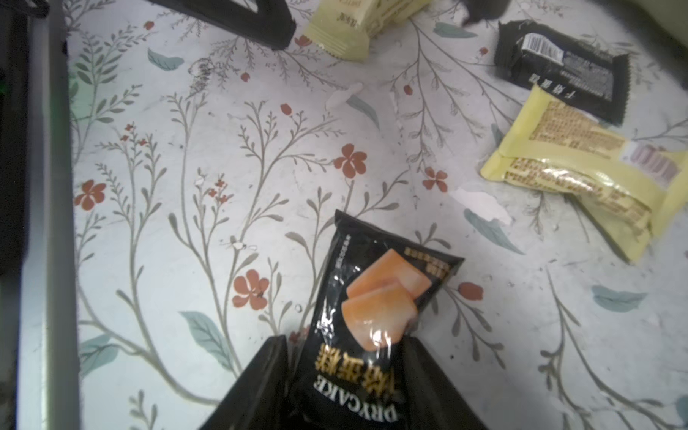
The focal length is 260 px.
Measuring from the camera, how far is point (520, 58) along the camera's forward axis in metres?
0.157

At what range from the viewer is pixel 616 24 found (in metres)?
0.206

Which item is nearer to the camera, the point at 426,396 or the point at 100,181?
the point at 426,396

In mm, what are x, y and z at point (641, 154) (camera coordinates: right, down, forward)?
(129, -25, 110)

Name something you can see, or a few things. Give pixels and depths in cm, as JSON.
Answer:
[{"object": "black packet", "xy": [374, 296], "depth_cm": 8.9}, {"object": "mat", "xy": [217, 162], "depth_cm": 13.4}]

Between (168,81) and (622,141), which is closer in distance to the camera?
(622,141)

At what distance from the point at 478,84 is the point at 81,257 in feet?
0.776

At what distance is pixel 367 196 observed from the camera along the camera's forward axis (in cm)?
13.2

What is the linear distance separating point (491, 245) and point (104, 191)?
19.2 cm

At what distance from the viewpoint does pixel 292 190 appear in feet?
0.428

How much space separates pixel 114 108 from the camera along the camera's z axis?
5.68 inches

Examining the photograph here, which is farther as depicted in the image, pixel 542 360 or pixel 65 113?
pixel 65 113

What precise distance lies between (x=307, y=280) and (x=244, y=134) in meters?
0.085

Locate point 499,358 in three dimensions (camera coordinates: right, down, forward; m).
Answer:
(0.063, 0.055, 0.106)

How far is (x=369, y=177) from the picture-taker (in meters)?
0.136

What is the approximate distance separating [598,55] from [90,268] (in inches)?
12.14

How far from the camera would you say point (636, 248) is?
118 millimetres

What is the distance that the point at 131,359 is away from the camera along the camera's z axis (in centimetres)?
9.9
